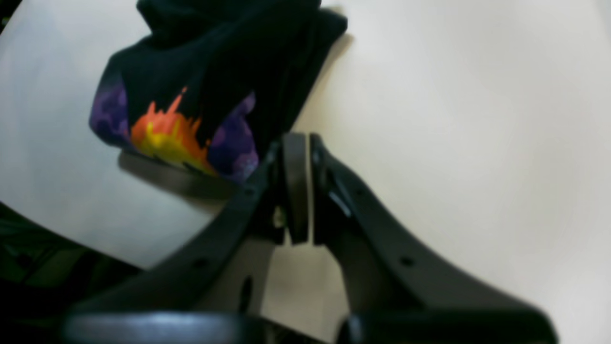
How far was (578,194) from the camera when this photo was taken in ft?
0.578

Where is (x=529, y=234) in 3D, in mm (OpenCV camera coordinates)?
(151, 42, 175)

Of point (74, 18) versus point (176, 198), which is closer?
point (176, 198)

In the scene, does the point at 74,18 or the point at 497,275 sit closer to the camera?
the point at 497,275

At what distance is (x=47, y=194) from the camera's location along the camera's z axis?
0.272 m

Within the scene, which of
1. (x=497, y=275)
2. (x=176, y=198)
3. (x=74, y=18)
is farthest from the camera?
(x=74, y=18)

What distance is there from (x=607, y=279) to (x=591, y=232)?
29mm

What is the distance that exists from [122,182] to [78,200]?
5.2 cm

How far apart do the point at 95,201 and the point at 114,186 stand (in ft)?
0.079

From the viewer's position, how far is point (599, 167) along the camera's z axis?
17.8cm

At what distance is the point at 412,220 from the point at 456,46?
6.30 inches

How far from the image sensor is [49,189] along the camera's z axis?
0.898 ft

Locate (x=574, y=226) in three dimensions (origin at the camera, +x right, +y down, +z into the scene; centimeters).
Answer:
(17.8, 3.6, 17.1)

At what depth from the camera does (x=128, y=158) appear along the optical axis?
0.264 m

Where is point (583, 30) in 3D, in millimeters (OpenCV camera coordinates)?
(228, -117, 209)

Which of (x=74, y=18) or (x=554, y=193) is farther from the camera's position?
(x=74, y=18)

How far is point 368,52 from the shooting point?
245 millimetres

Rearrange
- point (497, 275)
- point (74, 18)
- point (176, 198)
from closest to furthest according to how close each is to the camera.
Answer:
point (497, 275)
point (176, 198)
point (74, 18)

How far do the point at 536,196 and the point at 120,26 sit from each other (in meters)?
0.475

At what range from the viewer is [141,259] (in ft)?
0.755

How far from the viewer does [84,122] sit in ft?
0.958

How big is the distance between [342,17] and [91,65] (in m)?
0.308

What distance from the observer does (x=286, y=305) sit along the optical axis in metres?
0.192
